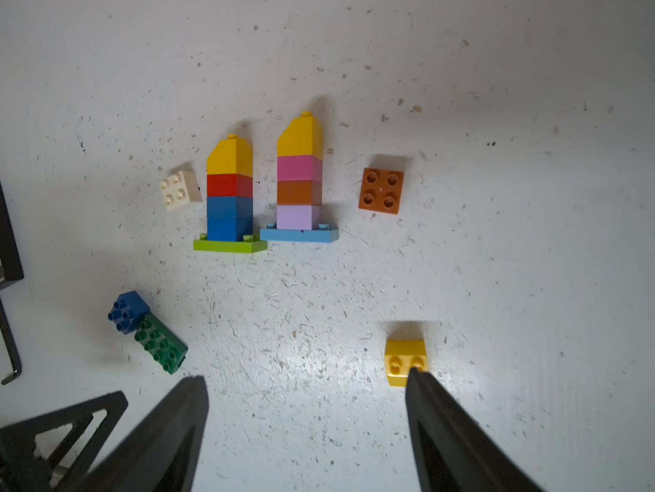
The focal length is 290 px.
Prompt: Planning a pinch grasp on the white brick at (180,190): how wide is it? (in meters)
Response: roughly 0.038 m

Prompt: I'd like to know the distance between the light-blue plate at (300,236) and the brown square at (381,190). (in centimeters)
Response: About 7.4 cm apart.

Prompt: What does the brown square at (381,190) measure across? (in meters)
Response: That'd be about 0.032 m.

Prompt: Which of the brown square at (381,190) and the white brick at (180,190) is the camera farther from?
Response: I'd go with the white brick.

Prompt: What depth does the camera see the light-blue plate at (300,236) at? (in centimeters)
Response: Looks like 23.8 cm.

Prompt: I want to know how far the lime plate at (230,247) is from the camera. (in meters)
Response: Approximately 0.261 m.

